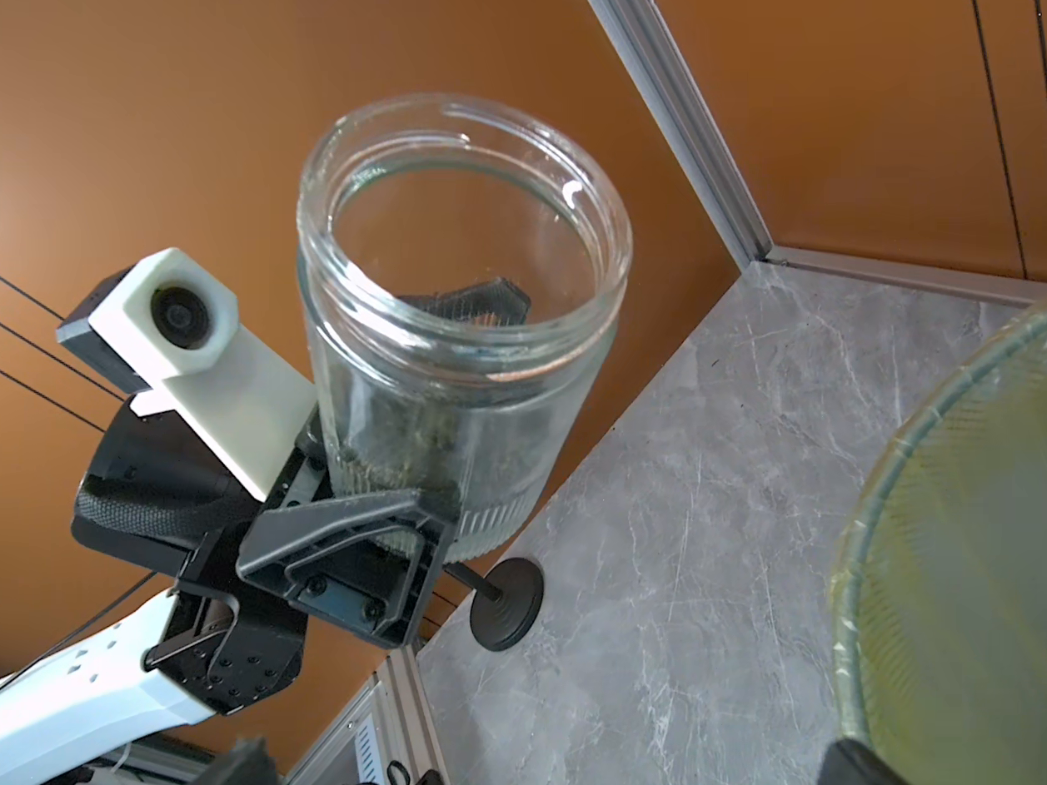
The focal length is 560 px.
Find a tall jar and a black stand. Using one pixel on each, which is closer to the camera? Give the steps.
Tall jar: at (465, 222), depth ≈ 14.0 cm
Black stand: at (504, 611), depth ≈ 70.2 cm
Compare the depths: 14.0 < 70.2
Closer to the camera: tall jar
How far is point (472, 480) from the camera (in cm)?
15.3
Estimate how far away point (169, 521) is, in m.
0.253
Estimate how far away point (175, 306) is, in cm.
18.7
